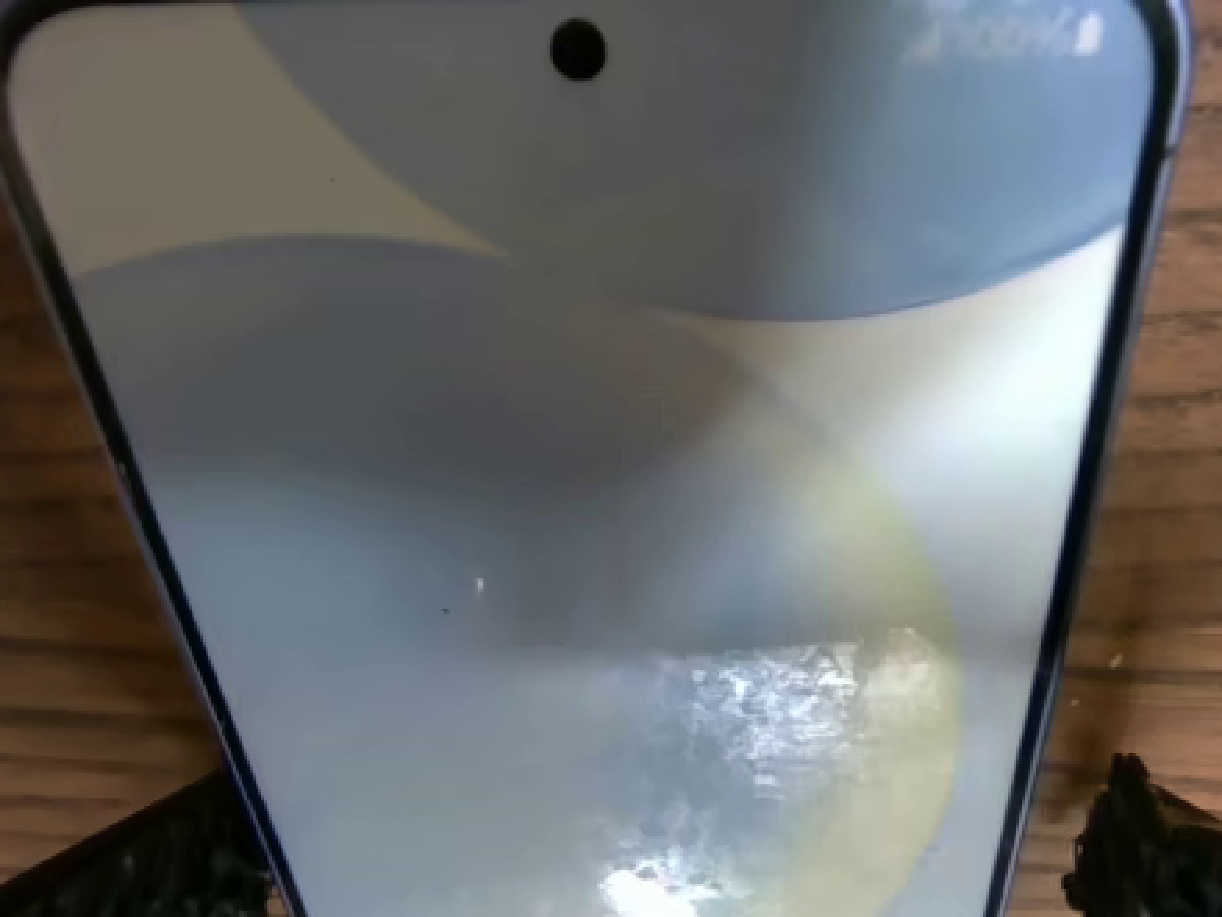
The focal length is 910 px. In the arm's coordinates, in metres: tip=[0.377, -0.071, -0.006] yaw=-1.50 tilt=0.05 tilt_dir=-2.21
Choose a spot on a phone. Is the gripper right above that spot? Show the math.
Phone: at (598, 304)
Spot straight below the gripper: (681, 821)
Gap right in the picture: about -0.006 m
Gap up in the picture: about 0.058 m
Picture right, in the arm's axes = (cos(yaw), sin(yaw)) = (cos(-1.50), sin(-1.50)) = (0.071, -0.997)
Picture up, in the arm's axes = (-sin(yaw), cos(yaw)) = (0.997, 0.071)
Move = gap right * picture right + gap up * picture up = -0.006 * (0.071, -0.997) + 0.058 * (0.997, 0.071) = (0.057, 0.010) m
Target = tip + move = (0.377, -0.071) + (0.057, 0.010) = (0.434, -0.061) m
Distance to move = sqrt(0.057^2 + 0.010^2) = 0.058 m
Lined up (within 0.02 m)? 0.058 >= 0.02, so no
